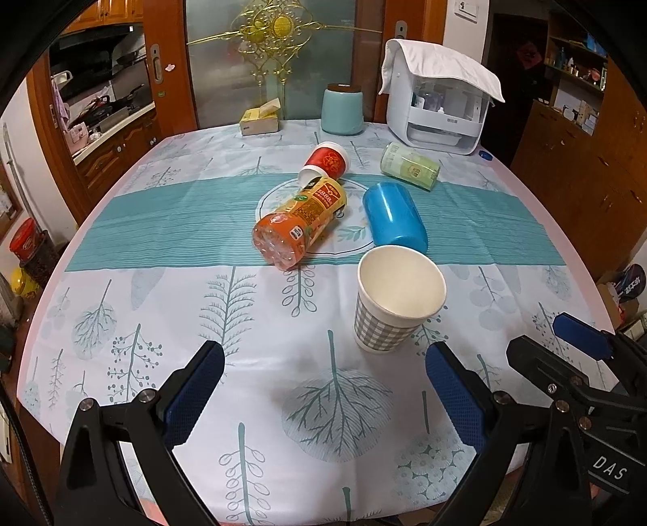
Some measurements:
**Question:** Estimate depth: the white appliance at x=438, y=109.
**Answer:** about 47.1 centimeters

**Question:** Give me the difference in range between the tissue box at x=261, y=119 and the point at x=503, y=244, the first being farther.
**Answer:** about 20.6 centimeters

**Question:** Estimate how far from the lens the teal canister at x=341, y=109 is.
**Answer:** about 51.9 centimeters

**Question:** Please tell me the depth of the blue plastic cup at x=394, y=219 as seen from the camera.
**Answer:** about 27.7 centimeters

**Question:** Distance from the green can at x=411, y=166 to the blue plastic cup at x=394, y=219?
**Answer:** about 18.8 centimeters

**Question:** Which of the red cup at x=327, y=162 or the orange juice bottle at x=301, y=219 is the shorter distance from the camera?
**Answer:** the orange juice bottle

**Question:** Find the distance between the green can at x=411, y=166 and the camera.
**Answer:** about 39.3 centimeters

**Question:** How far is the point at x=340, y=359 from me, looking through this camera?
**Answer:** about 22.5 centimeters

